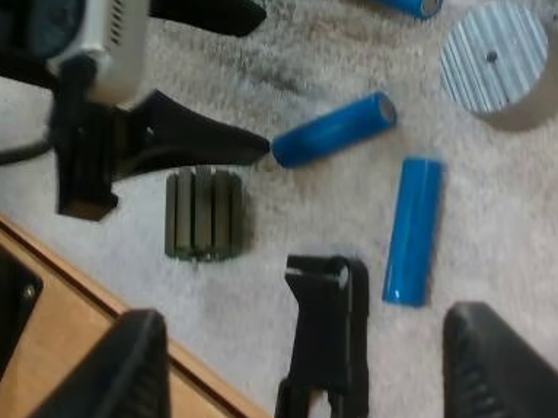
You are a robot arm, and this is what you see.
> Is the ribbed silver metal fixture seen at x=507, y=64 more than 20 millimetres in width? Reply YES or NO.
YES
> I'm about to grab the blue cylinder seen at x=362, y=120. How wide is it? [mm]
About 18 millimetres
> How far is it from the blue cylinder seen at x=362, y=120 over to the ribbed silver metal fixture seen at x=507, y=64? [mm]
About 80 millimetres
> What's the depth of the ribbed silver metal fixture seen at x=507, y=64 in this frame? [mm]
About 369 millimetres
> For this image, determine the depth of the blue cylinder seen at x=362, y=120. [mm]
About 424 millimetres
